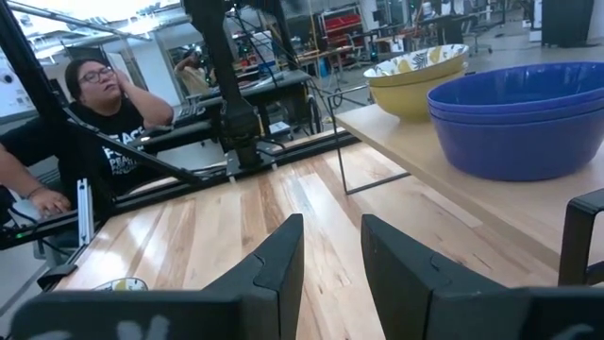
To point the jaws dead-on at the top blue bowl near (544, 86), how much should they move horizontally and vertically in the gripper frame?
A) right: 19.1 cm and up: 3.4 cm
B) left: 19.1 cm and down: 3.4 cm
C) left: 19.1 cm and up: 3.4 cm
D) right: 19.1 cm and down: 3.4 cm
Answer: A
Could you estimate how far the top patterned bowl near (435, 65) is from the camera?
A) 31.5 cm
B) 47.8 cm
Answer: A
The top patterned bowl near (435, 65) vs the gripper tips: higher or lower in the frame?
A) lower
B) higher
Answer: B
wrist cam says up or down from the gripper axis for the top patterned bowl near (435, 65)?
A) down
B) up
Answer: B
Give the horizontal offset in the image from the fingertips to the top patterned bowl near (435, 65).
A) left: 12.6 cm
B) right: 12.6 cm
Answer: B
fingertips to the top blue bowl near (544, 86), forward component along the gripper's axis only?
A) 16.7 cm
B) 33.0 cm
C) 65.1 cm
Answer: A
